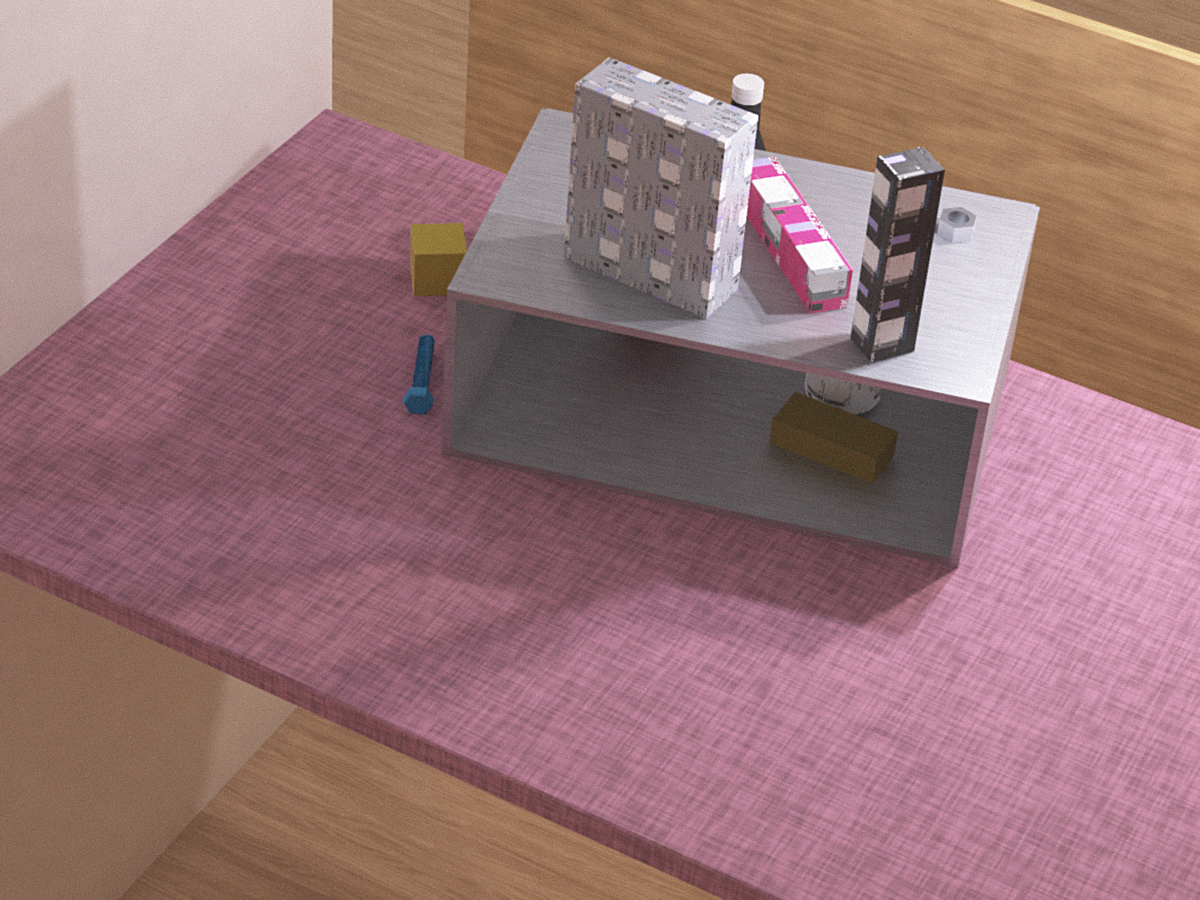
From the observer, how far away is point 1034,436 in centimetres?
273.0

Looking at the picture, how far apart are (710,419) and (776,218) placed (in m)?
0.23

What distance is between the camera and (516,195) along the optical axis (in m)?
2.65

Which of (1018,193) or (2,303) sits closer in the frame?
(2,303)

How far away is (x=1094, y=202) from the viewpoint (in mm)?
3085

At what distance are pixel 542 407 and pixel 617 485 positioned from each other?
0.13m

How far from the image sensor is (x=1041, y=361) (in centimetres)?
323.9

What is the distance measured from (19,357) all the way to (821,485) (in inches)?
30.62

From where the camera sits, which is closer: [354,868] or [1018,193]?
[1018,193]

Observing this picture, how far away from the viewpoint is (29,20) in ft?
8.31

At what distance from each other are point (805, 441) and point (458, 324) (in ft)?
1.15

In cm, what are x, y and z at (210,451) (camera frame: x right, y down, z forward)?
(-36.3, 0.1, 263.6)

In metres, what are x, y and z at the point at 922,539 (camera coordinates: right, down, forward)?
(0.295, 0.082, 2.590)

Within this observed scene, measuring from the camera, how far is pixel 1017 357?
3252 mm

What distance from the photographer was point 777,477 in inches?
104.13

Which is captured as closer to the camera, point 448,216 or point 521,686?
point 521,686

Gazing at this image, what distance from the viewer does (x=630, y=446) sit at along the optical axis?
266.6 centimetres
